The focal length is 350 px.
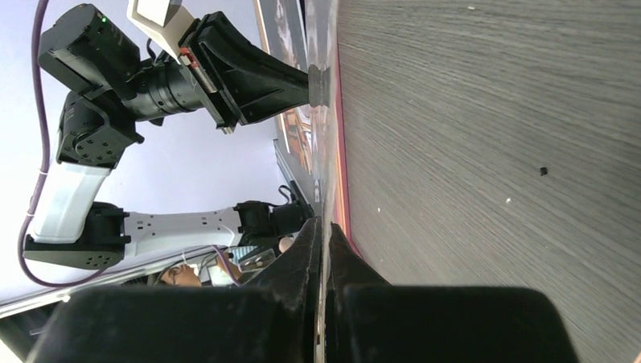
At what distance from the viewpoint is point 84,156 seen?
0.397 m

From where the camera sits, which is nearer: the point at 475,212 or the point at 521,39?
the point at 521,39

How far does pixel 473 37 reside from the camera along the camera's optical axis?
159 millimetres

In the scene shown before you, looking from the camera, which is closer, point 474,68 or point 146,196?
point 474,68

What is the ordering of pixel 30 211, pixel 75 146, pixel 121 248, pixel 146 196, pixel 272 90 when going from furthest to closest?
pixel 146 196
pixel 121 248
pixel 30 211
pixel 75 146
pixel 272 90

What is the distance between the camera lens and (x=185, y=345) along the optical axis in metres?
0.030

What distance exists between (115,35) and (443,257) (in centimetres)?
34.4

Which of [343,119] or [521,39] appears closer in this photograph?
[521,39]

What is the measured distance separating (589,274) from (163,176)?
96.2 centimetres

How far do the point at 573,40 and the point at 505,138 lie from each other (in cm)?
4.9

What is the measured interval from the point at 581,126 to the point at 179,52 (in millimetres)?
307

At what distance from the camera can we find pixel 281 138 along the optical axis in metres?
0.774

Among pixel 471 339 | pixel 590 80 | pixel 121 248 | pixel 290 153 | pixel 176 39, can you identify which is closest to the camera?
pixel 471 339

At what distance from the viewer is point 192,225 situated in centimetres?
62.8

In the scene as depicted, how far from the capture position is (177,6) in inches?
11.78

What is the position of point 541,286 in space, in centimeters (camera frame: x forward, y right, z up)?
(15.5, 10.1, -4.8)

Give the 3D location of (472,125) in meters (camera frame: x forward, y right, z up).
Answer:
(0.174, 0.077, 0.028)

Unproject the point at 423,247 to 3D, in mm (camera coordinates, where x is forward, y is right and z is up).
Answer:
(259, 78, -50)

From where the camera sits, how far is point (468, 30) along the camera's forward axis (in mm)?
161

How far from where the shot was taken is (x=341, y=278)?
0.082 metres

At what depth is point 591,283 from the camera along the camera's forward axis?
130 mm

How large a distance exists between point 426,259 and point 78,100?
0.379 meters

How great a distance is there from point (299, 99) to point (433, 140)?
6.95 inches
